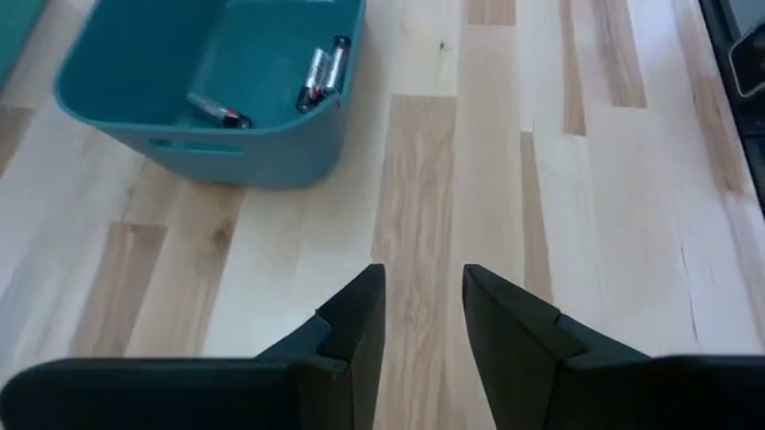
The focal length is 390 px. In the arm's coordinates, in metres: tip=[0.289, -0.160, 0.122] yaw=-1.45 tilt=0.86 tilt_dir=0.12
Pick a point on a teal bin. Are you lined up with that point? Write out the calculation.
Teal bin: at (160, 49)
Going straight down, the gripper lands at: (405, 357)
Offset right in the image: about -0.161 m
Offset up in the image: about 0.185 m
Image right, in the arm's axes = (cos(yaw), sin(yaw)) = (cos(-1.45), sin(-1.45)) = (0.121, -0.993)
Image up, in the arm's axes = (-sin(yaw), cos(yaw)) = (0.993, 0.121)
Move = offset right * image right + offset up * image up = -0.161 * (0.121, -0.993) + 0.185 * (0.993, 0.121) = (0.164, 0.182) m
New position = tip + move = (0.289, -0.160) + (0.164, 0.182) = (0.453, 0.022) m
Length of the move = sqrt(0.164^2 + 0.182^2) = 0.245 m
Lined up (within 0.02 m)? 0.245 >= 0.02, so no
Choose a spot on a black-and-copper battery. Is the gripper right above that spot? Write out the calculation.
Black-and-copper battery: at (224, 115)
Going straight down, the gripper lands at: (405, 357)
Offset right in the image: about -0.122 m
Offset up in the image: about 0.152 m
Image right, in the arm's axes = (cos(yaw), sin(yaw)) = (cos(-1.45), sin(-1.45)) = (0.121, -0.993)
Image up, in the arm's axes = (-sin(yaw), cos(yaw)) = (0.993, 0.121)
Move = offset right * image right + offset up * image up = -0.122 * (0.121, -0.993) + 0.152 * (0.993, 0.121) = (0.136, 0.140) m
New position = tip + move = (0.289, -0.160) + (0.136, 0.140) = (0.425, -0.020) m
Length of the move = sqrt(0.136^2 + 0.140^2) = 0.195 m
Lined up (within 0.02 m)? 0.195 >= 0.02, so no
